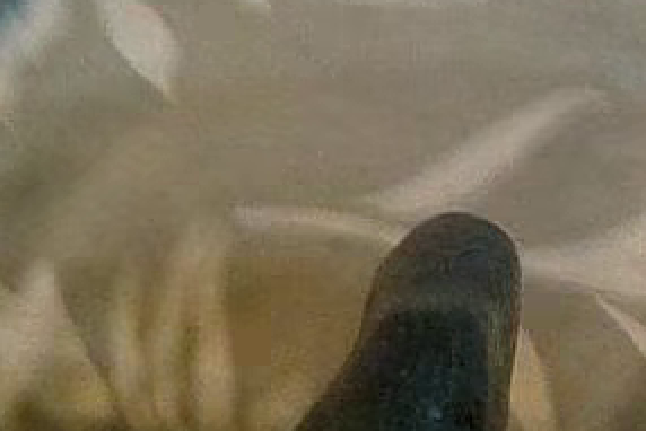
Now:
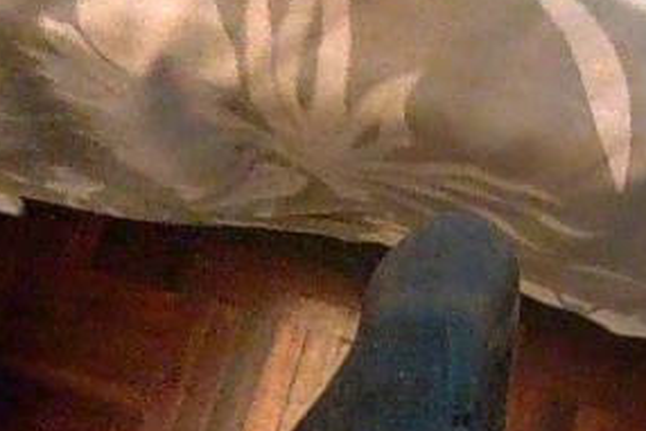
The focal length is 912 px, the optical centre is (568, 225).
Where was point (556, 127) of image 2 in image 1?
hidden
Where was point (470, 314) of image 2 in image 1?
on the gripper
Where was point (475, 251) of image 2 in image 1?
on the gripper
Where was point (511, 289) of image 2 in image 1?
on the gripper
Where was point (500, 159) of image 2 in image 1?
out of view
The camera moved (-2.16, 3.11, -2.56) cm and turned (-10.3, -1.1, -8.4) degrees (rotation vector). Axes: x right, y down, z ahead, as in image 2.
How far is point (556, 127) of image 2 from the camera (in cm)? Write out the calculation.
Match in image 1: hidden, so can't triangulate
Depth by eye ≈ 25.5 cm
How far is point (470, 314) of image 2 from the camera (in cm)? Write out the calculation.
Match in image 1: it moves with the camera, so can't triangulate
Depth by eye ≈ 7.9 cm
